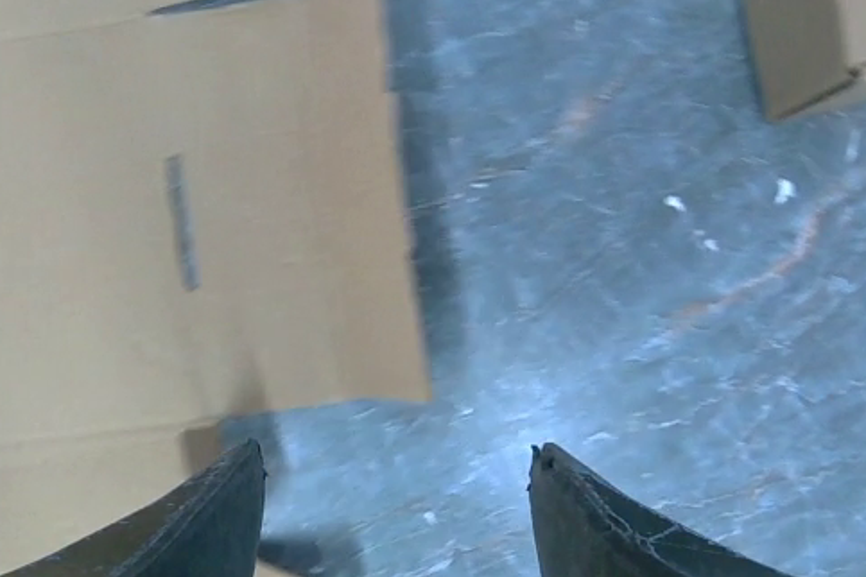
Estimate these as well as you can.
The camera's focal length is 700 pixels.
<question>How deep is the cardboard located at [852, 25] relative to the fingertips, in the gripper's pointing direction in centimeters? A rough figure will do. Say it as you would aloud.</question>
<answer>sixteen centimetres</answer>
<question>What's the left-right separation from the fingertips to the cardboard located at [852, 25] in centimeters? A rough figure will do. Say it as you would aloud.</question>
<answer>fifteen centimetres right</answer>
